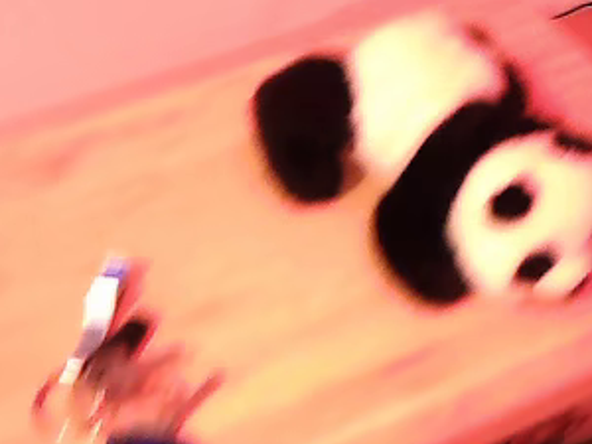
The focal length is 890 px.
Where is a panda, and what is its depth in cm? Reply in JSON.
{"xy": [494, 206], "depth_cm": 37.9}
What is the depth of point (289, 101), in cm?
44.2
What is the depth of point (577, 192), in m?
0.379
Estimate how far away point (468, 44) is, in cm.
41.5
